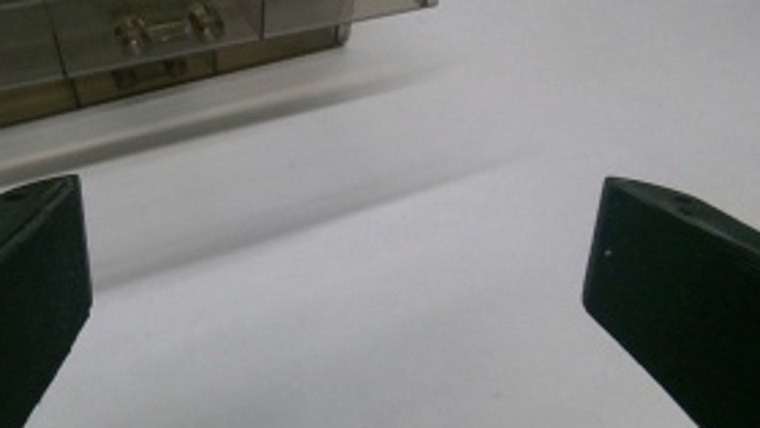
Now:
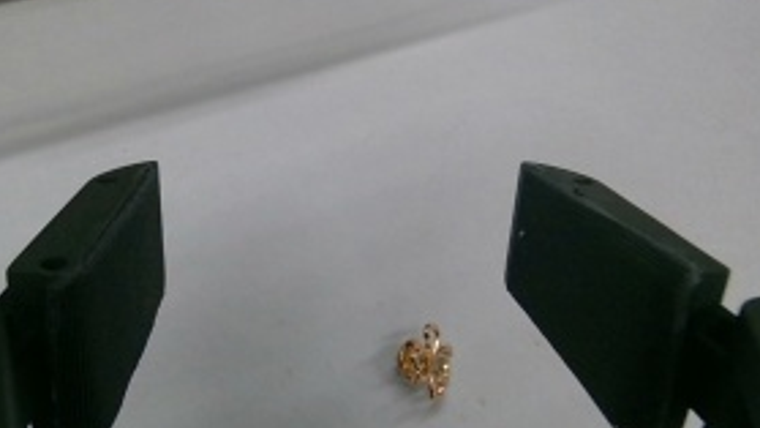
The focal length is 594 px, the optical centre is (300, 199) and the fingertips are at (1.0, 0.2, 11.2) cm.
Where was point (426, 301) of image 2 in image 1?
[404, 425]
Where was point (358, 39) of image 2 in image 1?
[339, 199]
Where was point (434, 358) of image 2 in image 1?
out of view
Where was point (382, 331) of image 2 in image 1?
out of view
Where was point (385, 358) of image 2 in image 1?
out of view
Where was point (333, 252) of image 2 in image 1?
[324, 383]
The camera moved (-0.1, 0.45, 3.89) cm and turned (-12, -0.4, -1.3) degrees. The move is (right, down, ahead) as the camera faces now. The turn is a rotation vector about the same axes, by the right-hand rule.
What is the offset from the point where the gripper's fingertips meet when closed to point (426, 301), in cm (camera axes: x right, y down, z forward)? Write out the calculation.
Same point in image 1: (404, 425)
Lens distortion: small
With the camera's turn undone = (404, 425) rotated by (12, 0.4, 1.3) degrees = (399, 294)
Parallax in x = 399 − 426 = -27 px
Pixels from centre = 399 − 300 = 99 px
Depth = (focal length × move right − pixels from centre × move ahead) ÷ parallax = (594 × (-0.1) − 99 × 3.89) ÷ (-27) = (-59.4 − 385.11) ÷ (-27) = -444.51 ÷ (-27) = 16.5 cm
Right of the camera = (x − centre x) × depth ÷ focal length = (426 − 300) × 16.5 ÷ 594 = 3.5 cm
Down from the camera = (y − centre y) × depth ÷ focal length = (301 − 199) × 16.5 ÷ 594 = 2.8 cm
From the fingertips = (right, down, depth) − fingertips = (3.5, 2.8, 16.5) − (1.0, 0.2, 11.2) = (2.5, 2.6, 5.3) cm
Would closing now pinch that exact spot? no
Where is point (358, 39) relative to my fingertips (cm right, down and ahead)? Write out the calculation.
Same point in image 1: (339, 199)
Lens distortion: small
With the camera's turn undone = (339, 199) rotated by (12, 0.4, 1.3) degrees = (346, 74)
Parallax in y = 74 − 39 = 35 px
Pixels from centre = 74 − 199 = -125 px
Depth = (focal length × move down − pixels from centre × move ahead) ÷ parallax = (594 × 0.45 − (-125) × 3.89) ÷ 35 = (267.3 − (-486.25)) ÷ 35 = 753.55 ÷ 35 = 21.5 cm
Right of the camera = (x − centre x) × depth ÷ focal length = (358 − 300) × 21.5 ÷ 594 = 2.1 cm
Down from the camera = (y − centre y) × depth ÷ focal length = (39 − 199) × 21.5 ÷ 594 = -5.8 cm
From the fingertips = (right, down, depth) − fingertips = (2.1, -5.8, 21.5) − (1.0, 0.2, 11.2) = (1.1, -6.0, 10.3) cm
Would closing now pinch that exact spot? no
